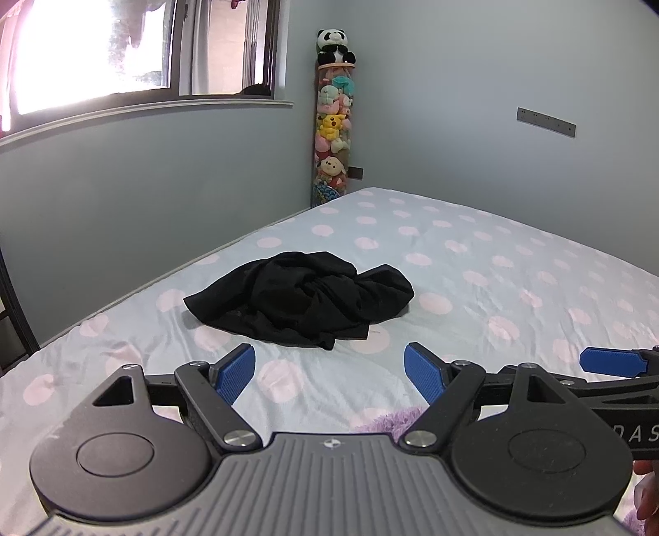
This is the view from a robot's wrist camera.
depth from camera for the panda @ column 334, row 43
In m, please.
1.826
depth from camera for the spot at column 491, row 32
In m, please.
1.418
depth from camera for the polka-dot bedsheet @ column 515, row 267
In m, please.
0.785
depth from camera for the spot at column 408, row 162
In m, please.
2.116
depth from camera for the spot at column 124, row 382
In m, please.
0.081
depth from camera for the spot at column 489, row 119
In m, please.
1.703
